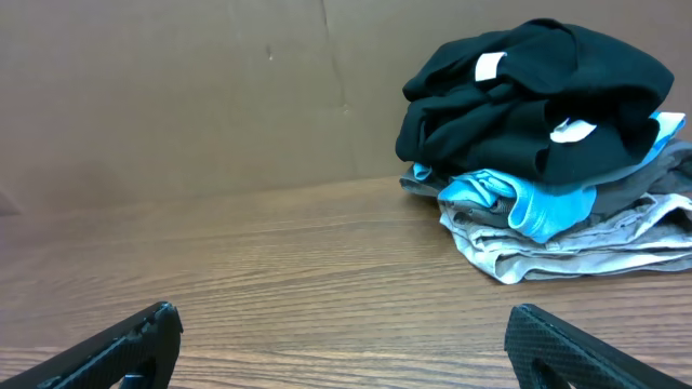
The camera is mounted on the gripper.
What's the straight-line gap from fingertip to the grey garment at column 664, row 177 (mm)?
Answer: That's about 413 millimeters.
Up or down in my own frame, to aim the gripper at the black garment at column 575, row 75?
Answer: Move up.
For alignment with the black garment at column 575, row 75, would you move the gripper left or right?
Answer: Right!
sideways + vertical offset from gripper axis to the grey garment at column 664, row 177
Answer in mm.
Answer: Go 320 millimeters to the right and 60 millimeters down.
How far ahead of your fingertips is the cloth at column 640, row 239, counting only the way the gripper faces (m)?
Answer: Around 0.205 meters to go.
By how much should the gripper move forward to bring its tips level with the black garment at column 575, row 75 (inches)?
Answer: Looks like 10.3 inches.
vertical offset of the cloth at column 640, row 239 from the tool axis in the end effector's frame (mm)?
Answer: The up/down move of the end effector in its own frame that lines it up with the cloth at column 640, row 239 is 102 millimeters down.
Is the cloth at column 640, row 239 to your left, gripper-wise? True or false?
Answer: false
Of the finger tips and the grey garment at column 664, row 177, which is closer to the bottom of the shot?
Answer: The finger tips are nearer the bottom of the shot than the grey garment at column 664, row 177.
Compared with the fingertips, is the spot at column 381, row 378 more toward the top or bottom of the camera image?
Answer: The spot at column 381, row 378 is nearer the bottom of the camera image than the fingertips.
